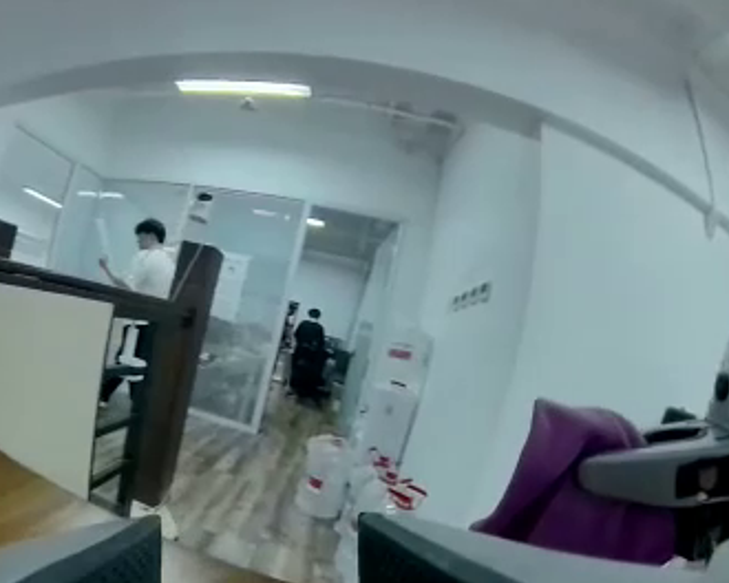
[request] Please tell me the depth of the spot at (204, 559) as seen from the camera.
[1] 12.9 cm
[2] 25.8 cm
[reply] 2
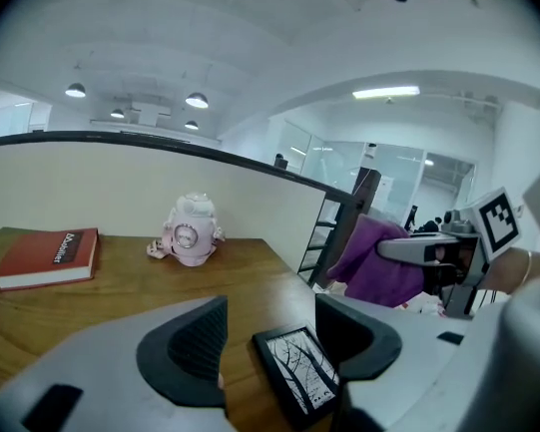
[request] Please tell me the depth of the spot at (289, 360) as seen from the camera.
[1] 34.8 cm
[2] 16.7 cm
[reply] 2
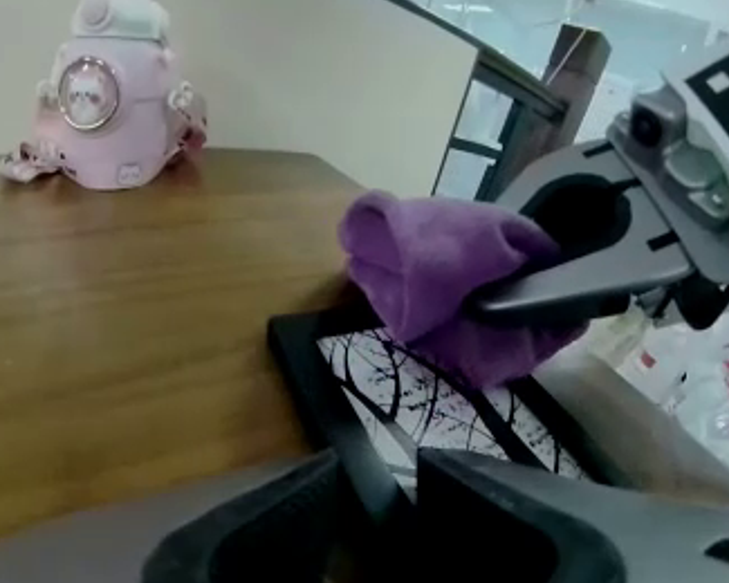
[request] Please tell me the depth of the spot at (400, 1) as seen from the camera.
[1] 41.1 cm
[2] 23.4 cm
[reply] 1
